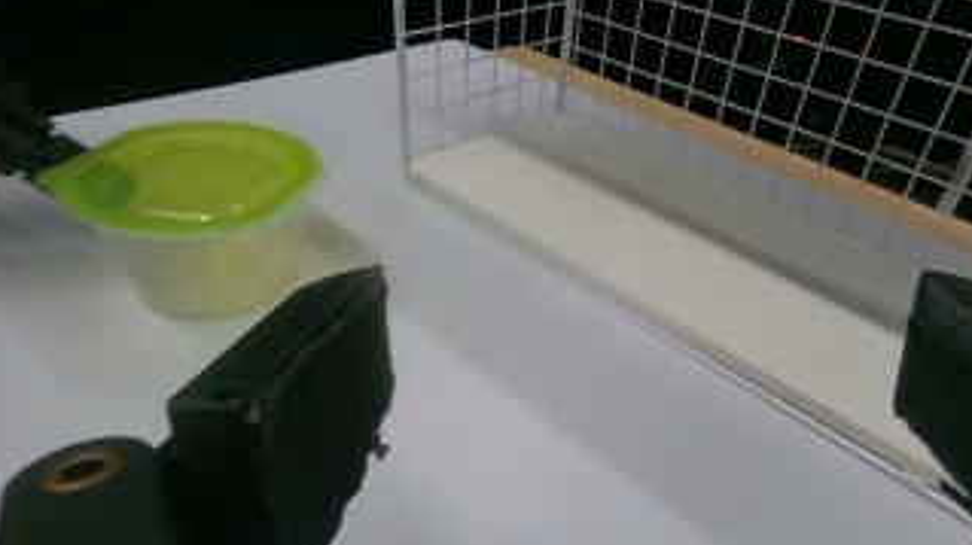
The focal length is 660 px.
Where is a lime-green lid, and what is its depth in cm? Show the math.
Position in the image: (187, 178)
Edge pixels: (38, 179), (315, 179)
Size in pixels = 315 − 38 = 277 px
True size ≈ 11.9 cm
Depth = focal length × true size ÷ size in pixels = 660 × 11.9 ÷ 277 = 28.4 cm
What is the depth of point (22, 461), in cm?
24.3
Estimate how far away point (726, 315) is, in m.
0.342
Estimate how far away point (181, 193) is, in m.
0.296
